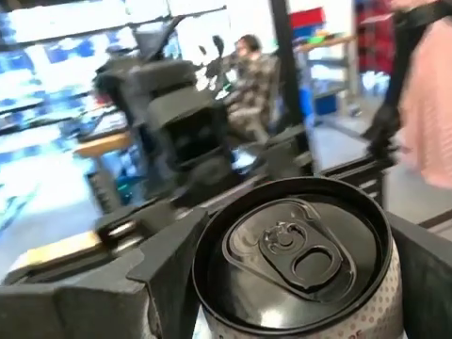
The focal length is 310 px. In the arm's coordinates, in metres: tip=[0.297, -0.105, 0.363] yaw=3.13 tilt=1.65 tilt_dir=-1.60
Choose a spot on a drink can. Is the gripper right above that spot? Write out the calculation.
Drink can: pixel (294, 249)
Where the gripper would land: (291, 226)
Error right in the picture ≈ -0.001 m
Error up in the picture ≈ -0.025 m
Picture right, in the arm's axes = (cos(yaw), sin(yaw)) = (cos(3.13), sin(3.13)) = (-1.000, 0.012)
Picture up, in the arm's axes = (-sin(yaw), cos(yaw)) = (-0.012, -1.000)
Move = error right × picture right + error up × picture up = -0.001 × (-1.000, 0.012) + (-0.025) × (-0.012, -1.000) = (0.001, 0.025) m
New position = tip + move = (0.297, -0.105) + (0.001, 0.025) = (0.298, -0.080) m
Distance to move = √(0.001² + 0.025²) = 0.025 m
Lined up (within 0.02 m)? 0.025 ≥ 0.02, so no
